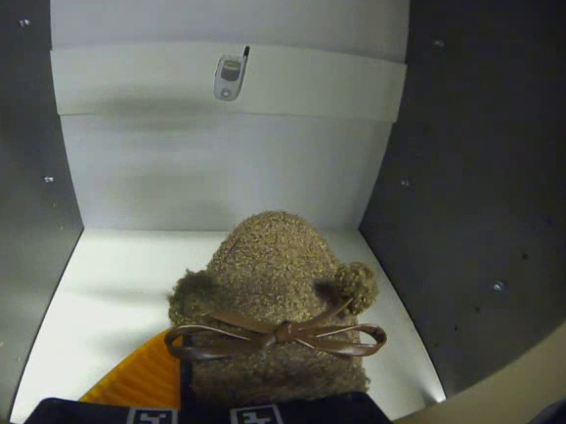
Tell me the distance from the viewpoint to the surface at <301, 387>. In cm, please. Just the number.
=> 9.0
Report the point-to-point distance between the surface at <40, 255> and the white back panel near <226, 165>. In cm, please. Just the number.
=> 20.5
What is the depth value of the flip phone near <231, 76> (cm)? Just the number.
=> 25.8
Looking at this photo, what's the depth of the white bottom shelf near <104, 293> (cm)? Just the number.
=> 25.7
